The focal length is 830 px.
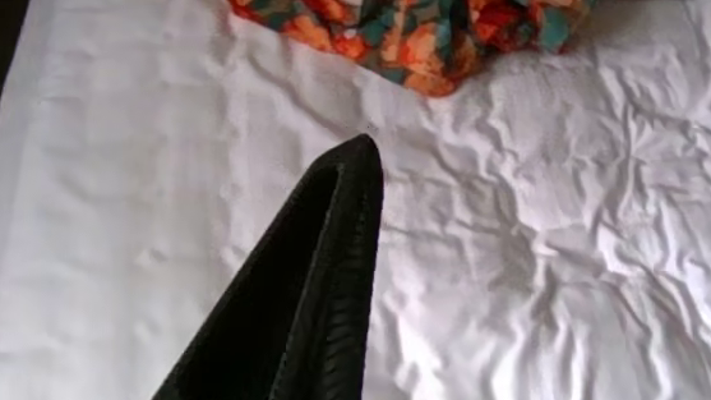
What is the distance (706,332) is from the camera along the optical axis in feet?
2.059

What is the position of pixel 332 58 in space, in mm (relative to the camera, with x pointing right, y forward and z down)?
(-20, 856, -144)

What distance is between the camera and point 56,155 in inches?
31.62

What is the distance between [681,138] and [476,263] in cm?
24.8

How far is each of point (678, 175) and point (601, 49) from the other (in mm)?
182

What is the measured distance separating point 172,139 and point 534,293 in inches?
14.23

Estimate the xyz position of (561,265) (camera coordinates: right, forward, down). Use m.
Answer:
(0.175, 0.684, 0.056)

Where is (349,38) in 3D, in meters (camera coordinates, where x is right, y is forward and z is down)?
(-0.003, 0.841, -0.161)

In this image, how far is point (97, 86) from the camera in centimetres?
85.1

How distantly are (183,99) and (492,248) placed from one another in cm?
33.5

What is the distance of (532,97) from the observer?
2.644ft

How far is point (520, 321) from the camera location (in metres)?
0.653

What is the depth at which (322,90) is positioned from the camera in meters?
0.830

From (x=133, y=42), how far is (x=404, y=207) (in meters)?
0.340

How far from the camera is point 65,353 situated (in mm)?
680

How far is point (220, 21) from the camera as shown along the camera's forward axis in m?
0.896

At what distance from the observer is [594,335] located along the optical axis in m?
0.637

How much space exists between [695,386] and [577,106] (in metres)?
0.310
